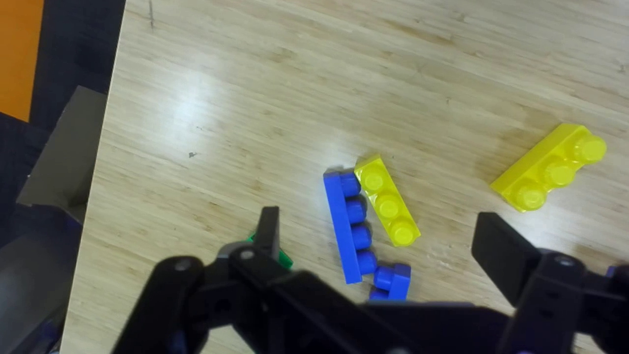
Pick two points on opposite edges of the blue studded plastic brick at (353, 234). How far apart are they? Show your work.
Physical size ≈ 11.1 cm
Edge pixels: (340, 173), (362, 274)
Size in the image = √((362 - 340)² + (274 - 173)²) = 103 px
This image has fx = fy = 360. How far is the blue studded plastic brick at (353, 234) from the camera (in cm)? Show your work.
Depth = focal length · physical size / size in the image = 360 · 11.1 / 103 = 38.8 cm
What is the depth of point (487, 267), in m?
0.149
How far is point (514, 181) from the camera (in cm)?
35.2
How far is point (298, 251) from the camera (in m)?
0.450
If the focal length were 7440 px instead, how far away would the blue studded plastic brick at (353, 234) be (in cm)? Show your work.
Depth = focal length · physical size / size in the image = 7440 · 11.1 / 103 = 801.8 cm
